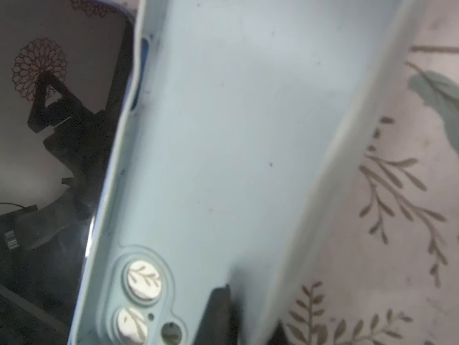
To line the gripper up with the phone at (46, 70), it should move 6.9 centimeters to the left and 5.6 centimeters up.
Measured along the approach axis, the fingertips are short of the phone at (46, 70) by 4.3 centimeters.
